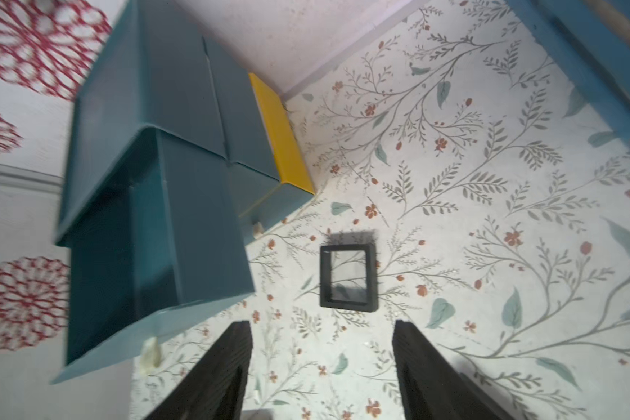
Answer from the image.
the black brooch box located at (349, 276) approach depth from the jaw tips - 171 mm
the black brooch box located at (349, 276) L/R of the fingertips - right
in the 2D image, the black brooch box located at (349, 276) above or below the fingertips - above
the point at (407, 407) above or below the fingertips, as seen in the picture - below
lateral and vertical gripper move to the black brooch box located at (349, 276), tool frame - right: 33 mm, down: 130 mm
